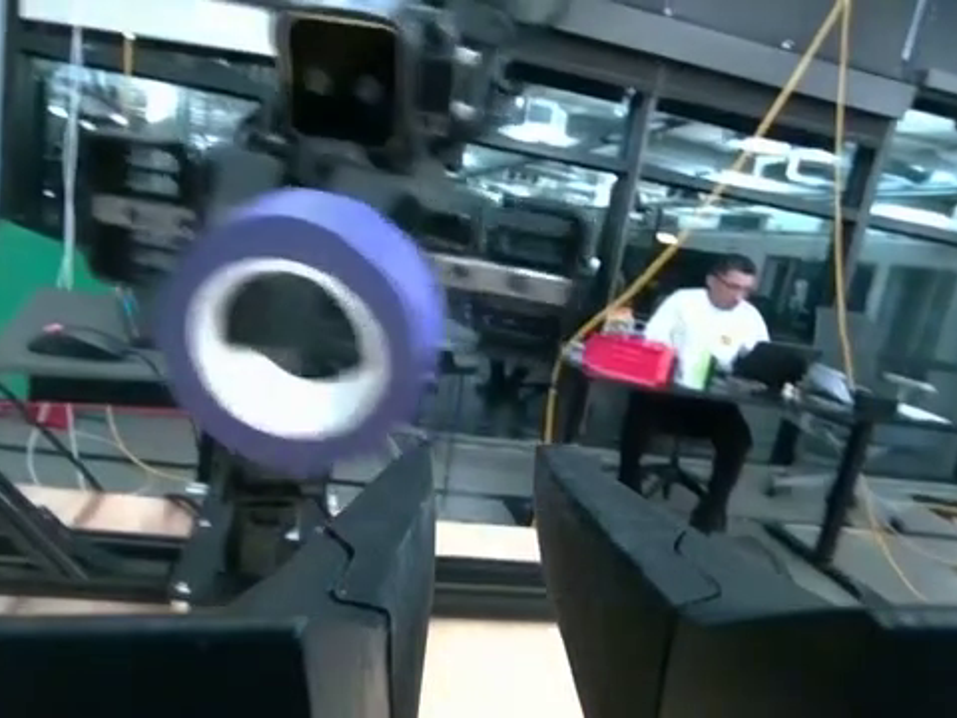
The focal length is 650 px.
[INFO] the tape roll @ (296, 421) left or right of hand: Left
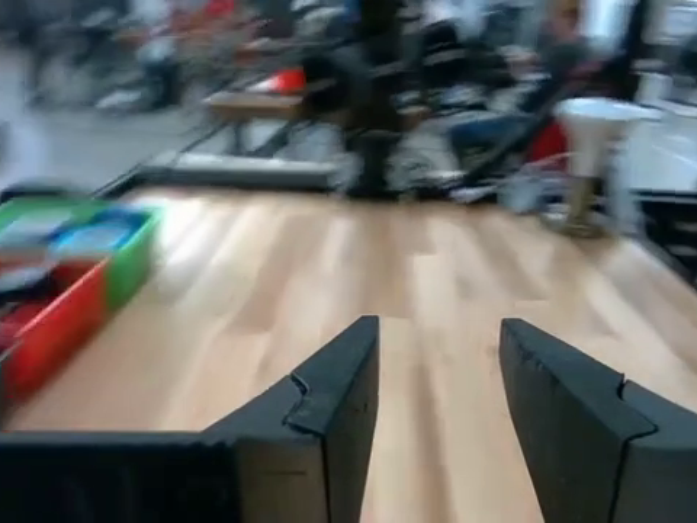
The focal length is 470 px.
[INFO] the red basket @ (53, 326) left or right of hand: Left
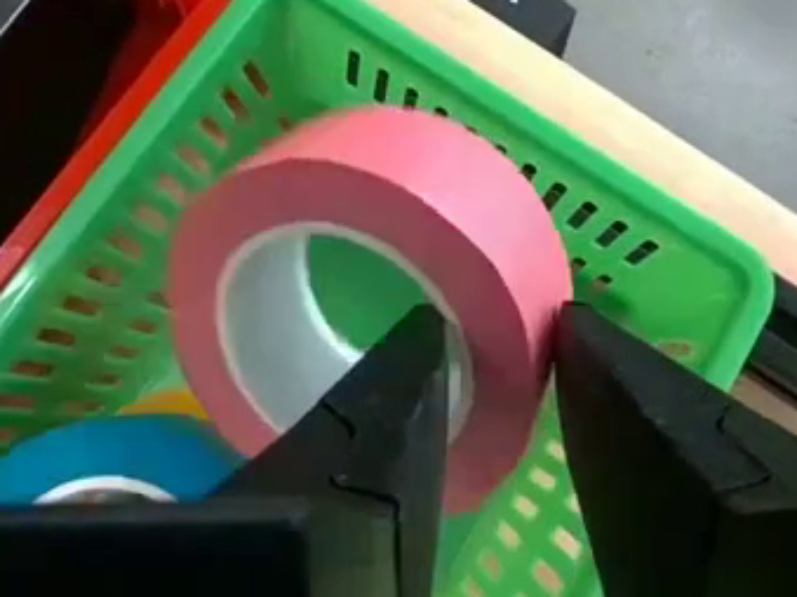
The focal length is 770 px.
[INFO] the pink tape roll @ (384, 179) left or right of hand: Left
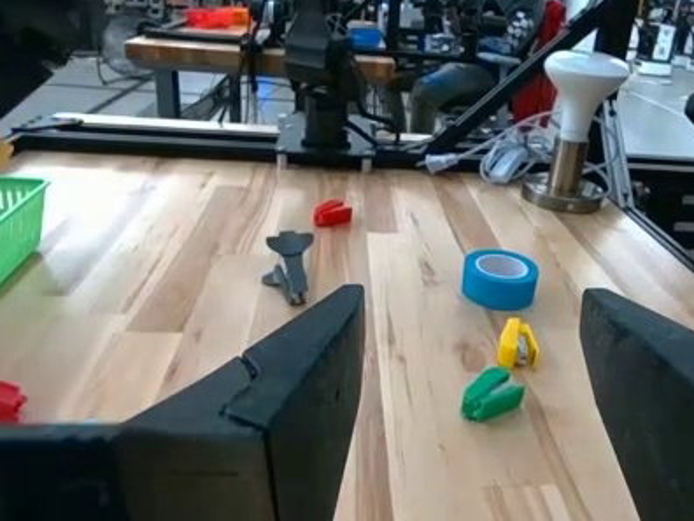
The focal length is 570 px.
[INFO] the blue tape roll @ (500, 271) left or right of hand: Right
